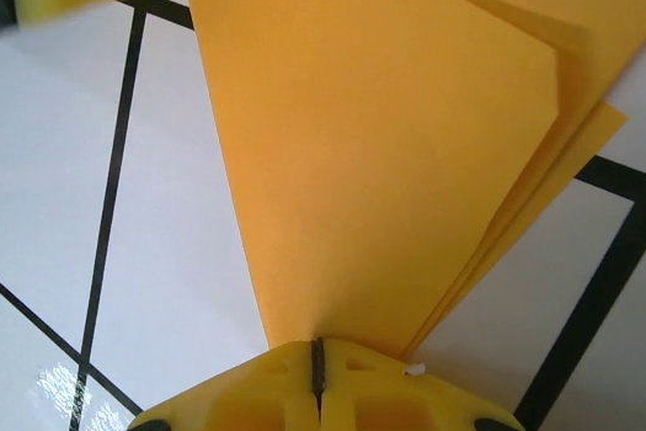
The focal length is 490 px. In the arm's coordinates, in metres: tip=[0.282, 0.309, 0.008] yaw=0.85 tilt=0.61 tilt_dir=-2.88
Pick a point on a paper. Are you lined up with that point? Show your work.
Paper: at (385, 110)
Where the gripper would land, going straight down: (324, 364)
Error right in the picture ≈ 0.014 m
Error up in the picture ≈ 0.049 m
Picture right, in the arm's axes = (cos(yaw), sin(yaw)) = (cos(0.85), sin(0.85)) = (0.660, 0.751)
Picture up, in the arm's axes = (-sin(yaw), cos(yaw)) = (-0.751, 0.660)
Move = error right * picture right + error up * picture up = 0.014 * (0.660, 0.751) + 0.049 * (-0.751, 0.660) = (-0.028, 0.043) m
Goal = tip + move = (0.282, 0.309) + (-0.028, 0.043) = (0.254, 0.352) m
Length of the move = sqrt((-0.028)^2 + 0.043^2) = 0.051 m
Lined up (within 0.02 m)? 0.051 >= 0.02, so no
